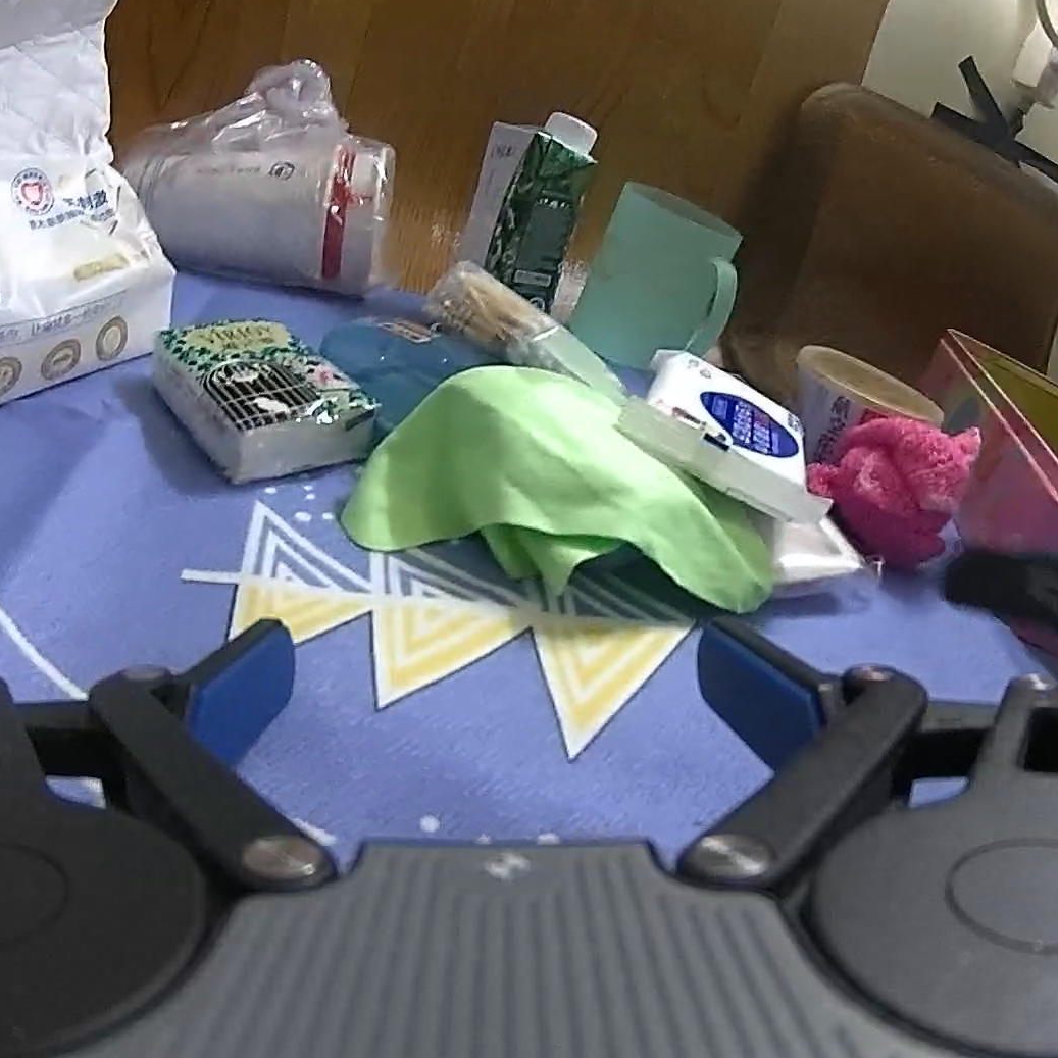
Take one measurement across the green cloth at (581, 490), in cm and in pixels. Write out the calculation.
Actual span ≈ 13.1 cm
Endpoints: (381, 442), (760, 534)
Span in the image = √((760 − 381)² + (534 − 442)²) = 390 px
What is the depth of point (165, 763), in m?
0.071
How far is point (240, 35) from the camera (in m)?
0.421
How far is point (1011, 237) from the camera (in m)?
0.524
